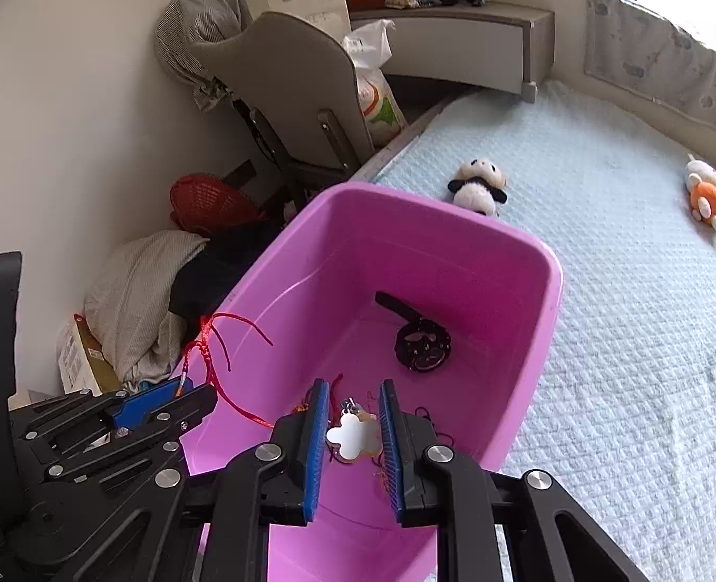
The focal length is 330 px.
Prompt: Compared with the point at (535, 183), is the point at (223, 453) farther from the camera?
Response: No.

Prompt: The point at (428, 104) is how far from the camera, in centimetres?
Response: 85.8 cm.

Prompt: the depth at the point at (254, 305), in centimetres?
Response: 30.0 cm.

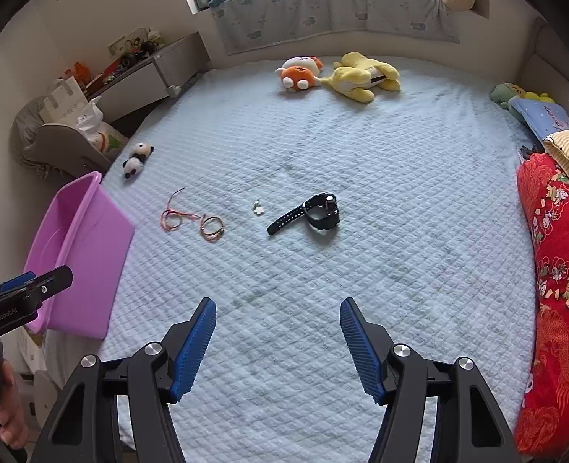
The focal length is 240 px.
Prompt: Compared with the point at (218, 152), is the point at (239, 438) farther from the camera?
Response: No.

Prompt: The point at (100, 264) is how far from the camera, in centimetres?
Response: 38.5 cm.

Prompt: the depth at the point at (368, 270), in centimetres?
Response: 36.7 cm.

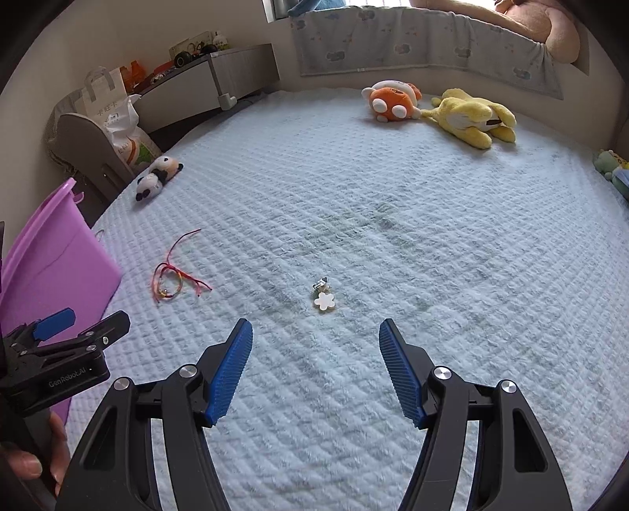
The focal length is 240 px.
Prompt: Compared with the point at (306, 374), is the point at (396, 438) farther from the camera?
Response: No.

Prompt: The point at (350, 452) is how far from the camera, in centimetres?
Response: 14.3 cm.

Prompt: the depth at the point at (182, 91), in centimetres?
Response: 57.8 cm.

